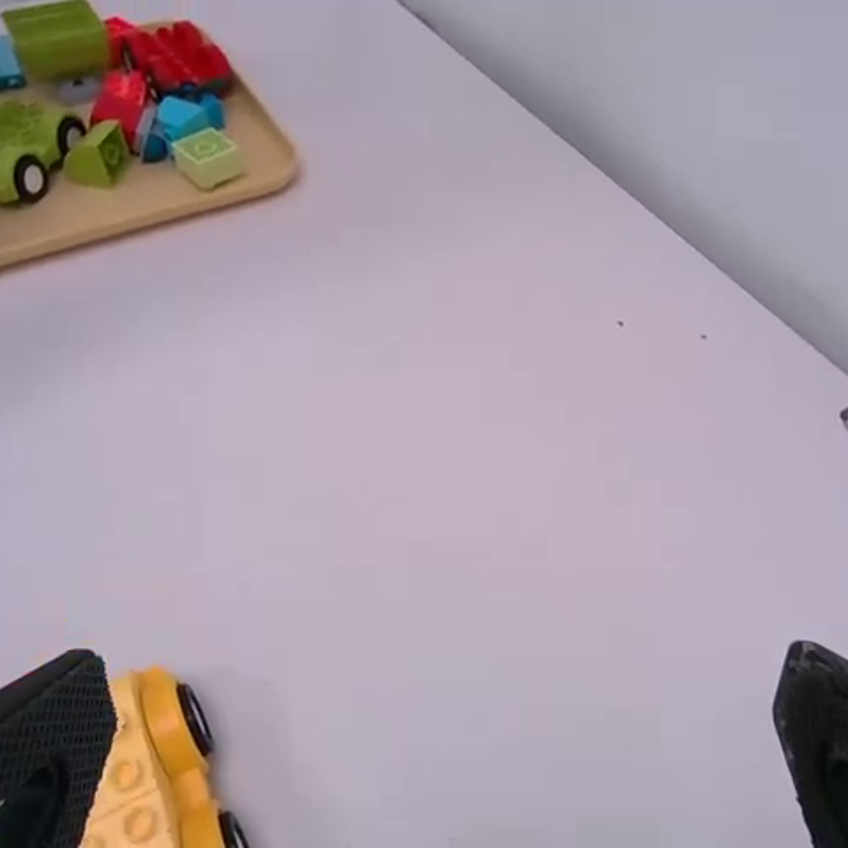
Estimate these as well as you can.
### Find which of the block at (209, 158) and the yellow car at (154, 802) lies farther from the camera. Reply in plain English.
As for the block at (209, 158) and the yellow car at (154, 802), the farther away is the block.

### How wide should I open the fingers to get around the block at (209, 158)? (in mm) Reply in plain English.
To fit around the block at (209, 158), the fingers should spread 40 mm.

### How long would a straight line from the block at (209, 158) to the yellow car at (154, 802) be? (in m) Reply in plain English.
The Euclidean distance from the block at (209, 158) to the yellow car at (154, 802) measures 0.382 m.

